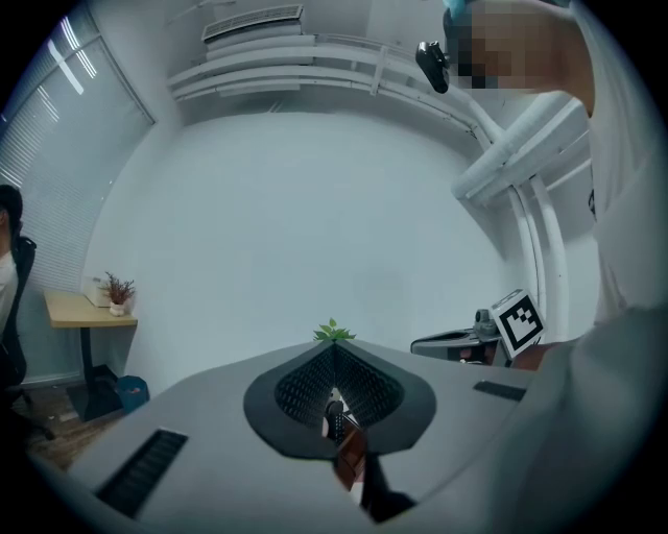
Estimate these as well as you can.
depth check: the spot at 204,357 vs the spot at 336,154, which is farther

The spot at 336,154.

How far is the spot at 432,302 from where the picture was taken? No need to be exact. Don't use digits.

Seventy-eight centimetres.

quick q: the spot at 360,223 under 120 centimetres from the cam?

Yes.

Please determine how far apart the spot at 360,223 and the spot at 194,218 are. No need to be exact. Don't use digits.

One hundred centimetres.

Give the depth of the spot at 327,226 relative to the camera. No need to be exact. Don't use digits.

Eighty-two centimetres.

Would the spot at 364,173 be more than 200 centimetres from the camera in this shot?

No.

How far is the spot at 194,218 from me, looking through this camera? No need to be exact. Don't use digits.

Seventy-seven centimetres.

